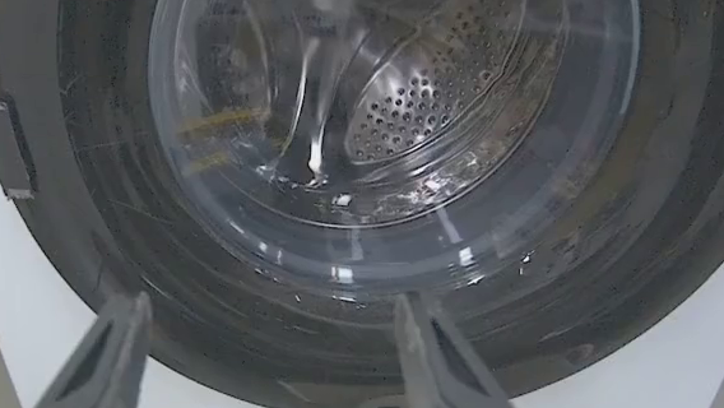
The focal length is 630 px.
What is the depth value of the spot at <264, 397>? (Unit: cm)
46.2

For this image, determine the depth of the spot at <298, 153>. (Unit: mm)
463

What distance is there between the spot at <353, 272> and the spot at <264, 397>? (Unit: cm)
11.9

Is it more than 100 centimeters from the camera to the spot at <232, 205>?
no

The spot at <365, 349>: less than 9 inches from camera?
no

